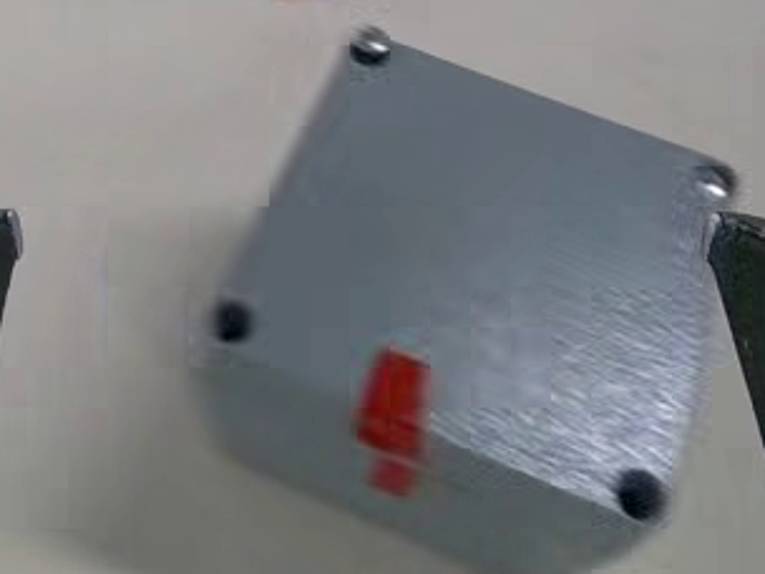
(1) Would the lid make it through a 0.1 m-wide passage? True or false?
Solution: true
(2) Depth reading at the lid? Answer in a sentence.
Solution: It's 0.15 m away.
